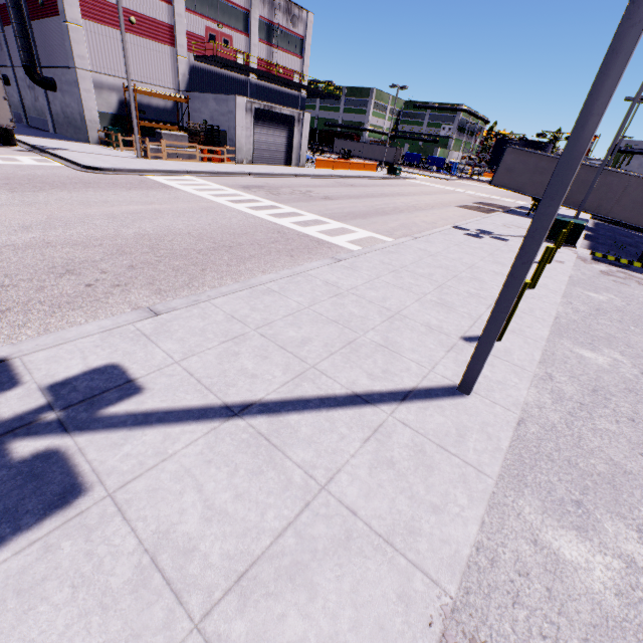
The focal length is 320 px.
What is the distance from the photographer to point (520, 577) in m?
2.68

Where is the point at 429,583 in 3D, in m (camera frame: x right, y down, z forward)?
(0.82, 1.98, 2.43)

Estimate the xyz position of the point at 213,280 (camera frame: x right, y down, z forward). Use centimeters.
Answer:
(-242, -91, 720)

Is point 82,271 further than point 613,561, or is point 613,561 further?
point 82,271

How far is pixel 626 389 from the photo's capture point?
17.7 feet

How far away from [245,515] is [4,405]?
9.16 feet

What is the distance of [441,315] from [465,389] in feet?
7.97

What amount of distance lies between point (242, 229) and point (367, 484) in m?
9.88

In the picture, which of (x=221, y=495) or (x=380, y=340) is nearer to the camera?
(x=221, y=495)

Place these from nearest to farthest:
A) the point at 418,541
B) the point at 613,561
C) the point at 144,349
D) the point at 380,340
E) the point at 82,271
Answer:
1. the point at 418,541
2. the point at 613,561
3. the point at 144,349
4. the point at 380,340
5. the point at 82,271

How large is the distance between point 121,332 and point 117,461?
2288 mm

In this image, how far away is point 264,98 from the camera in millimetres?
36062

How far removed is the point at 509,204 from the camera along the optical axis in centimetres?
3209

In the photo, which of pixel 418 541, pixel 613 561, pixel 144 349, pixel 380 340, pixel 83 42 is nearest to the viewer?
pixel 418 541

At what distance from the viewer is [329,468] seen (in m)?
3.16

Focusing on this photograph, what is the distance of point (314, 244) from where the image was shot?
10.7 metres

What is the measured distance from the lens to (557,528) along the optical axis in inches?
122

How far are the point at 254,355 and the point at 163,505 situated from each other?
2227mm

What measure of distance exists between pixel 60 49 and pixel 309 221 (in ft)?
89.7

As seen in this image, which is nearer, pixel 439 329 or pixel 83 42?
pixel 439 329

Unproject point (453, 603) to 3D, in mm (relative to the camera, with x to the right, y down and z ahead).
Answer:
(1011, 2157, 2461)

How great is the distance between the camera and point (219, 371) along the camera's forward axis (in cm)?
419

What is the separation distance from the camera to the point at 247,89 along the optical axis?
34125 millimetres
